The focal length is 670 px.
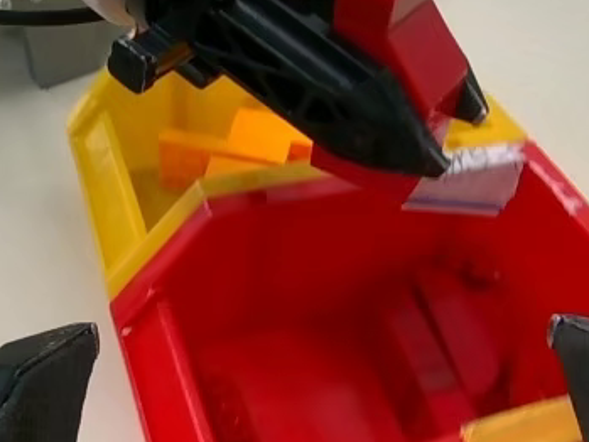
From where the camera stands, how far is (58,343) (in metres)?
0.09

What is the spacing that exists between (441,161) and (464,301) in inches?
4.31

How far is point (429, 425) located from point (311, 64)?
148 mm

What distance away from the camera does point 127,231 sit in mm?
261

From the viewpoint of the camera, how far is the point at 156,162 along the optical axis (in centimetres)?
34.2

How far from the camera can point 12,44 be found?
41.6cm

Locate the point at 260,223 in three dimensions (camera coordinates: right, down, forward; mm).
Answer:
(-12, 1, 230)

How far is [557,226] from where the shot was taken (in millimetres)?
251

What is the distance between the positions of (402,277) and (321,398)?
6.1 cm

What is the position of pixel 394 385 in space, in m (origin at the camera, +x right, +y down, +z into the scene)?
(0.040, 0.066, 0.265)

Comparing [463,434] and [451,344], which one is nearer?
[463,434]

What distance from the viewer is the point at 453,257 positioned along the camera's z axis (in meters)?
0.28

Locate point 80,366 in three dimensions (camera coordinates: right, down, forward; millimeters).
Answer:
(-31, 21, 93)

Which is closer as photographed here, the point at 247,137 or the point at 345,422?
the point at 345,422

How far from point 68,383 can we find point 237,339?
0.19 meters

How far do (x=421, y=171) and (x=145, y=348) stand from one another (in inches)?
4.57

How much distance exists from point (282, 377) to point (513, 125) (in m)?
0.14

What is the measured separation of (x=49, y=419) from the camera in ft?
0.26

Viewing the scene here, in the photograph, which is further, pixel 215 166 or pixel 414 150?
pixel 215 166

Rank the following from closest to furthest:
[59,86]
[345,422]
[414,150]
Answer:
[414,150]
[345,422]
[59,86]

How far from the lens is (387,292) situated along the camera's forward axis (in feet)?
0.91

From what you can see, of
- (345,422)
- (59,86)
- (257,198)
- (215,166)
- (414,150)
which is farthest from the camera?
(59,86)

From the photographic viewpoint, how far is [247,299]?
257 mm
